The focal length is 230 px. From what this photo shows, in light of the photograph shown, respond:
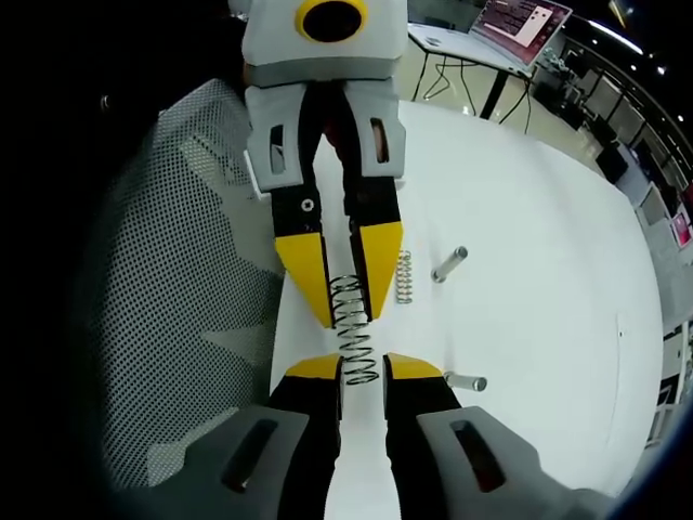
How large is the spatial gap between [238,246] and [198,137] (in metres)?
0.109

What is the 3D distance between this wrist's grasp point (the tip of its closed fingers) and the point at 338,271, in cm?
11.7

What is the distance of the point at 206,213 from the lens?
15.9 centimetres

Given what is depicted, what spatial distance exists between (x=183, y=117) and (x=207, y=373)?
0.213 m

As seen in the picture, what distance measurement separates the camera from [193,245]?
0.493ft

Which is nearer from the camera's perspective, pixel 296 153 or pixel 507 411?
pixel 296 153

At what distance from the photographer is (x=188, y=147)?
13.3 centimetres

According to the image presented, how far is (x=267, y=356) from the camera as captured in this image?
8.58 inches

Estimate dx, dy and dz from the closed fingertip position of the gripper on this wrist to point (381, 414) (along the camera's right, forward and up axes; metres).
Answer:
(0.019, 0.044, -0.079)

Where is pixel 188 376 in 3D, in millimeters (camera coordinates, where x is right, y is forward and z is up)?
(-134, 129, -96)

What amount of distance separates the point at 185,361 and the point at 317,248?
0.150 m

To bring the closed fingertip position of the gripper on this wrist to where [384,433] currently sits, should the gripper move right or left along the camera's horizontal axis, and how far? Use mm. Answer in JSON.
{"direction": "right", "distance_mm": 23}

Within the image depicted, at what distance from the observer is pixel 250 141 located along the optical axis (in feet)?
0.301

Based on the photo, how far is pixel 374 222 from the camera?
0.104 m

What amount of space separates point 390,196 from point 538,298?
258 millimetres

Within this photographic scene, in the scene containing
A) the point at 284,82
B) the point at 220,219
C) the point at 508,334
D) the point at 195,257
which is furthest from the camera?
the point at 508,334

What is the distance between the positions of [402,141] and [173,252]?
0.173 meters

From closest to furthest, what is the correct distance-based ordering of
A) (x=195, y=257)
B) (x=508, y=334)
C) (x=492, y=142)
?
(x=195, y=257)
(x=508, y=334)
(x=492, y=142)

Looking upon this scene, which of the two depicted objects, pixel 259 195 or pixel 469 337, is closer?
pixel 259 195

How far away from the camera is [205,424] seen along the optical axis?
124mm

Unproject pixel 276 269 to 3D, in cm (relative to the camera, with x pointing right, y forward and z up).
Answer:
(-8.8, 24.6, -1.4)

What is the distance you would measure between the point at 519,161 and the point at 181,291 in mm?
538

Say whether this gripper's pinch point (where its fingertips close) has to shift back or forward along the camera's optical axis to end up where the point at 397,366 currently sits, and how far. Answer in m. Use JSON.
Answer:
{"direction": "back", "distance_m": 0.031}

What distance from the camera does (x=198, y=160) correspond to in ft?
0.474

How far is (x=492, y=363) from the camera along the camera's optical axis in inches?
7.41

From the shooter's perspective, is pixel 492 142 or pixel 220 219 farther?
pixel 492 142

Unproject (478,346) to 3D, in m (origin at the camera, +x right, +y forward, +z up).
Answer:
(0.125, 0.197, -0.091)
